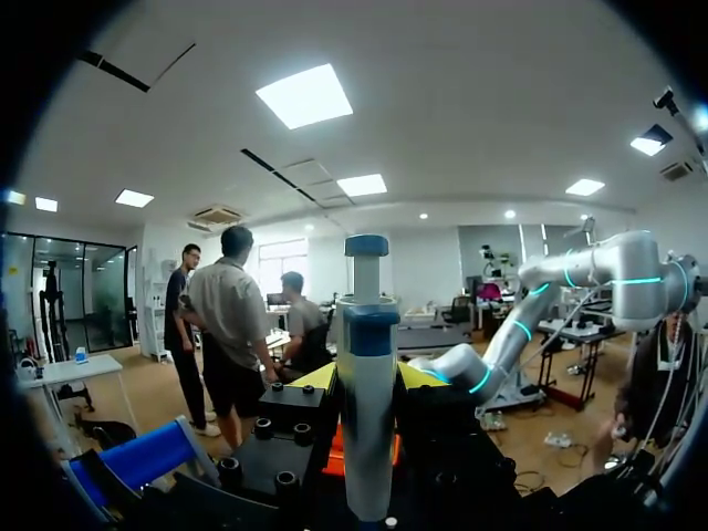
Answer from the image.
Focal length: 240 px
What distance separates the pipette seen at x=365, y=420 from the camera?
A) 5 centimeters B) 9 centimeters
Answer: B) 9 centimeters
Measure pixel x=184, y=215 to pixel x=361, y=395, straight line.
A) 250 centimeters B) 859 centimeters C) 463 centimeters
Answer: C) 463 centimeters
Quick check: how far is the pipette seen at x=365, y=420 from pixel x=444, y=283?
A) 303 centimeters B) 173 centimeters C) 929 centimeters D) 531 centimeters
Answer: D) 531 centimeters
